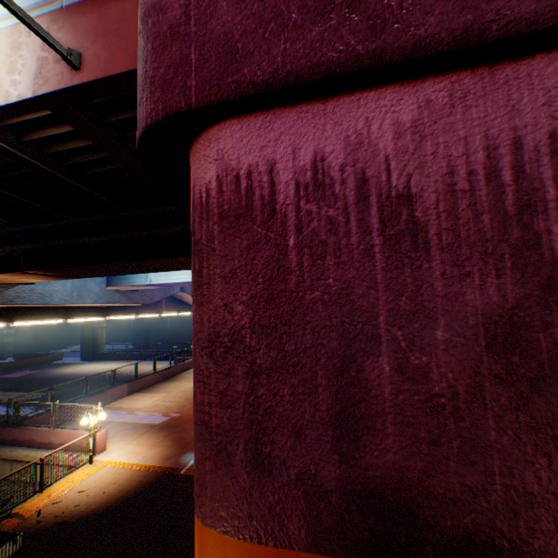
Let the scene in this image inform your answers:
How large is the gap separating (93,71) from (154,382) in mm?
25691

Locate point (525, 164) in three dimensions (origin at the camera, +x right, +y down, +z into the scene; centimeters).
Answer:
(138, -64, 156)

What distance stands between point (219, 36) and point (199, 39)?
16 centimetres

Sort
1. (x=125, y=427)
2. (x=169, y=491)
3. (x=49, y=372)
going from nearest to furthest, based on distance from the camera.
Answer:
(x=169, y=491) < (x=125, y=427) < (x=49, y=372)

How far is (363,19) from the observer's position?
5.79 ft

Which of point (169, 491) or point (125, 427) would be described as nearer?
point (169, 491)

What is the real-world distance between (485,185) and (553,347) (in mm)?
940

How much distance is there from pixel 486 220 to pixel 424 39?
3.74 feet

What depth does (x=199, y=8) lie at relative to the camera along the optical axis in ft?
6.77

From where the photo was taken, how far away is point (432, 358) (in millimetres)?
1586

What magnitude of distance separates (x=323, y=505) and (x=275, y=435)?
18.5 inches

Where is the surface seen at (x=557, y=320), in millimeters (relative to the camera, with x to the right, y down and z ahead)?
(1463, 217, 1465)

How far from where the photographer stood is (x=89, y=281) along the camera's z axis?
1280 cm

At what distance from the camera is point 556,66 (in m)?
1.56

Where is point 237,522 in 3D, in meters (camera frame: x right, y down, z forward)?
(-0.26, 1.55, 1.77)

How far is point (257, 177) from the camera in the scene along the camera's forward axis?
6.32 ft

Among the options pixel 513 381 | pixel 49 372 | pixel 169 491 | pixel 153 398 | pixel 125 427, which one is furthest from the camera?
pixel 49 372

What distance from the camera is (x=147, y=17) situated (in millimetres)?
2232

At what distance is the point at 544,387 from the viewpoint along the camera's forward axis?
1.45 meters

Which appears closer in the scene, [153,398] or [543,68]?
[543,68]

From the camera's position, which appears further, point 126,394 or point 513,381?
point 126,394

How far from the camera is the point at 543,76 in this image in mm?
1575

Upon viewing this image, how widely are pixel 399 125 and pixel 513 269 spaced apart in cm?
107
